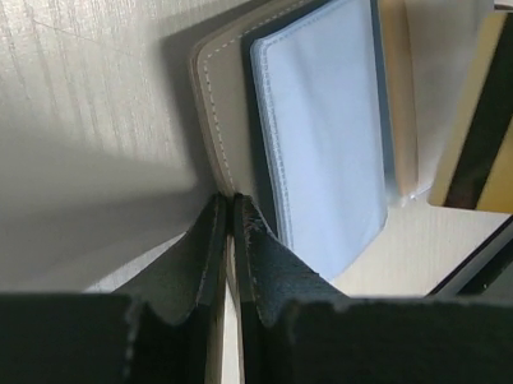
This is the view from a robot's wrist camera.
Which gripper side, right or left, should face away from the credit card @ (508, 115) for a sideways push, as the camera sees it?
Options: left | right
left
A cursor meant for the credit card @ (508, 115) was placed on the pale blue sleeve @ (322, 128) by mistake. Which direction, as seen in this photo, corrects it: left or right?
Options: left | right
right
